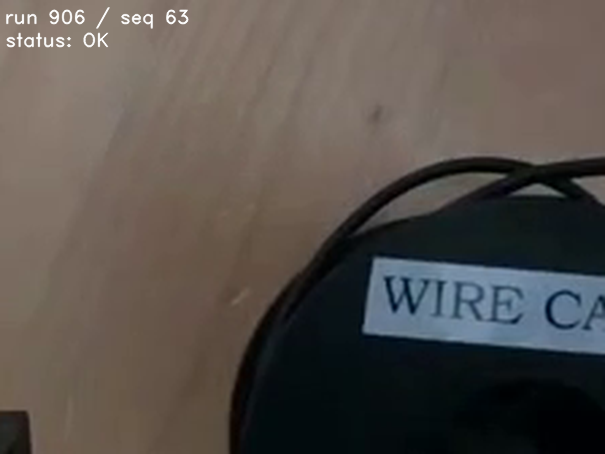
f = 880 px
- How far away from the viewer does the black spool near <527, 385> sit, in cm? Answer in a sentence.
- Measured from the camera, the black spool near <527, 385> is 10.7 centimeters away.
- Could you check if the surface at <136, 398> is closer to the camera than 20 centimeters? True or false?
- true
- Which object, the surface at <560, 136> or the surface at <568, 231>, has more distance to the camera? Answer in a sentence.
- Of the surface at <560, 136> and the surface at <568, 231>, the one with the larger depth is the surface at <560, 136>.
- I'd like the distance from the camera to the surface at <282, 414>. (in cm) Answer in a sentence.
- The surface at <282, 414> is at a depth of 10.4 centimeters.
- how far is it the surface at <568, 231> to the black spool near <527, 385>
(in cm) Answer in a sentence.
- Measured in 3D, the distance from the surface at <568, 231> to the black spool near <527, 385> is 1.9 centimeters.
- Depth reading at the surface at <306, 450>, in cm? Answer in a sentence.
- Looking through the camera, the surface at <306, 450> is about 10.4 centimeters away.
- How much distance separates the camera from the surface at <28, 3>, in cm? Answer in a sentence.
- Looking through the camera, the surface at <28, 3> is about 13.6 centimeters away.
